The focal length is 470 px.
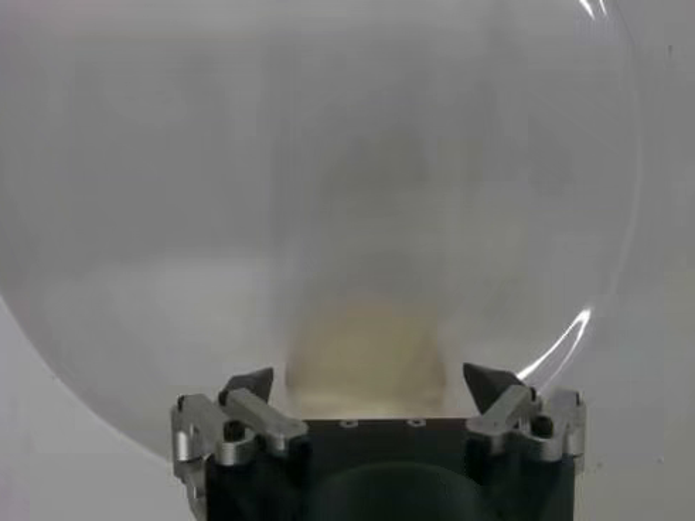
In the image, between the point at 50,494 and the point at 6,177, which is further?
the point at 50,494

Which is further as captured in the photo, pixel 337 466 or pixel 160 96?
pixel 160 96

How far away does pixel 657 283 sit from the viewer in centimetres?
27.8

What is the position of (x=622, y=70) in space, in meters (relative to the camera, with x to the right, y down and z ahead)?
(0.142, -0.098, 0.240)

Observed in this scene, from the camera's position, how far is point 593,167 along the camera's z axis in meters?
0.249

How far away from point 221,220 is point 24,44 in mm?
107

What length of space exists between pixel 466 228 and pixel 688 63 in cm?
16.6

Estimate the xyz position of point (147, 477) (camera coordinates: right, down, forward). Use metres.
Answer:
(-0.103, 0.112, 0.237)

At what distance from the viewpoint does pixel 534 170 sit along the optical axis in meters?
0.248

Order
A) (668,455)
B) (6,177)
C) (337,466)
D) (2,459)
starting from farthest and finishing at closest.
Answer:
1. (668,455)
2. (2,459)
3. (6,177)
4. (337,466)

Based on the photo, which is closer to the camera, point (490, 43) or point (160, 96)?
point (160, 96)

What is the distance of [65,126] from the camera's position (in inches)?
8.13

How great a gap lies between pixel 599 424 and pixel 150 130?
0.984ft

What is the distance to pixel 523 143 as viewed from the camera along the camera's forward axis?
0.806ft

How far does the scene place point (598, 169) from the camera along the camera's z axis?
0.816 ft

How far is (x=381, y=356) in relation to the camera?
9.72 inches

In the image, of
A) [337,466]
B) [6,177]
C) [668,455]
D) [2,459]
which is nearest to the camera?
[337,466]

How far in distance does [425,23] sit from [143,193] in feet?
0.526

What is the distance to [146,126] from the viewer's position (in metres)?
0.217

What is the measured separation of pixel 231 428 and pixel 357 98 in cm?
16.4

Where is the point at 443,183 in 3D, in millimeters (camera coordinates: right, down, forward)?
(50, -40, 243)

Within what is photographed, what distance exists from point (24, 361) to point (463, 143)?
24.3cm

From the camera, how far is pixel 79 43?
203mm
